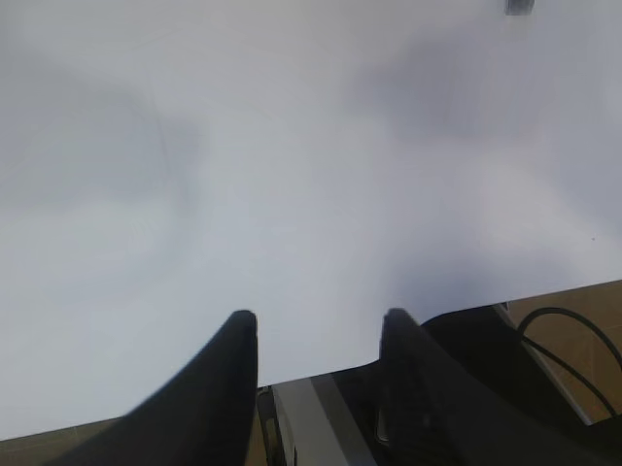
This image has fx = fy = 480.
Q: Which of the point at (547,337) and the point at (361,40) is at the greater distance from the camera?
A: The point at (547,337).
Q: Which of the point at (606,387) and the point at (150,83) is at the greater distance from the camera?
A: The point at (606,387).
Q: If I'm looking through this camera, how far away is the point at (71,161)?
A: 9.8 in.
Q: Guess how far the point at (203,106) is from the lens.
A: 10.1 in.
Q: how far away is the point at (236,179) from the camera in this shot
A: 10.4 in.
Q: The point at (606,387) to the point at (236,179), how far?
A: 52.5 in.
